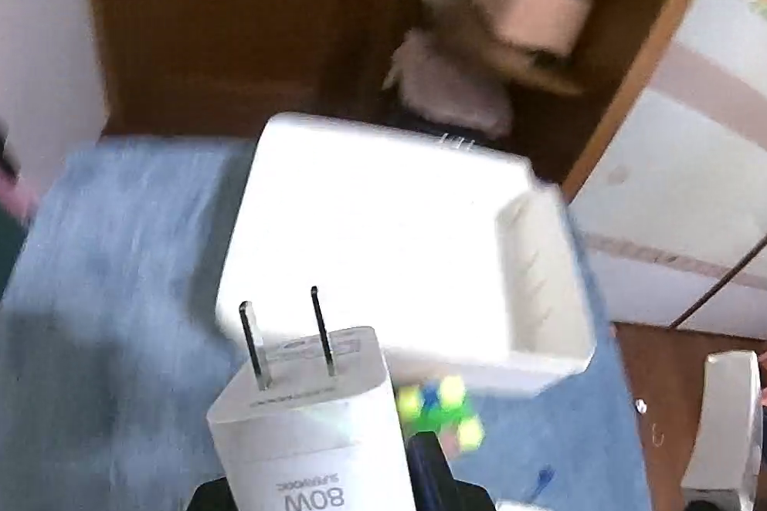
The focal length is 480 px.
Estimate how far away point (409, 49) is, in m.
1.08
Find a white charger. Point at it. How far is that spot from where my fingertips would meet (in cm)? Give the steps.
Where the fingertips would meet: pixel (338, 446), depth ≈ 13.1 cm
White charger: pixel (305, 431), depth ≈ 7.1 cm
Forward = object depth - fingertip depth = 7.1 - 13.1 = -6.0 cm
Right of the fingertips ≈ -0.5 cm
Down from the fingertips ≈ -1.8 cm
Total distance = sqrt(forward^2 + right^2 + down^2) = sqrt((-6.0)^2 + (-0.5)^2 + (-1.8)^2) = 6.3 cm
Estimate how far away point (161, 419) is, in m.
0.37
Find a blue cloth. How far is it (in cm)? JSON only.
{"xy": [107, 361], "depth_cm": 38.8}
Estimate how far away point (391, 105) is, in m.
1.34
